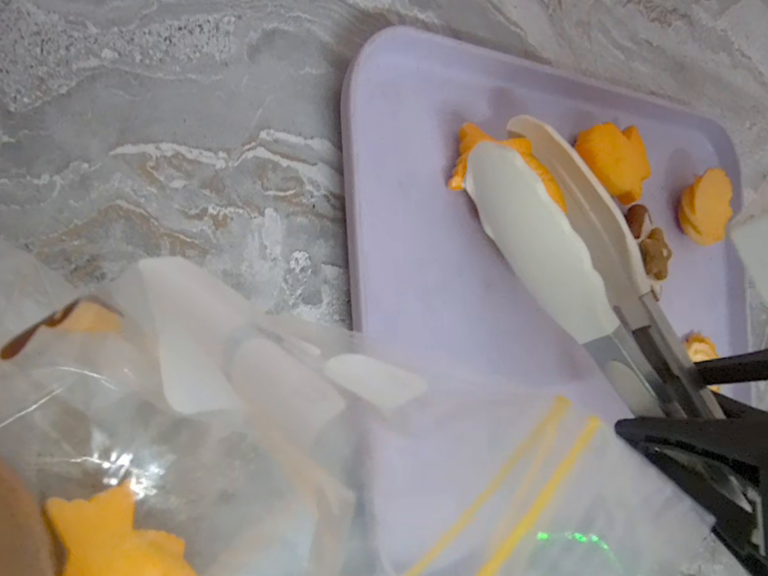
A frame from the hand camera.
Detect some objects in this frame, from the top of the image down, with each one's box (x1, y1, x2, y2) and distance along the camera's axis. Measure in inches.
1. light purple tray: [342, 26, 748, 421]; 10.3 in
2. orange pastry: [574, 123, 652, 205]; 12.0 in
3. brown pastry: [640, 227, 672, 282]; 12.6 in

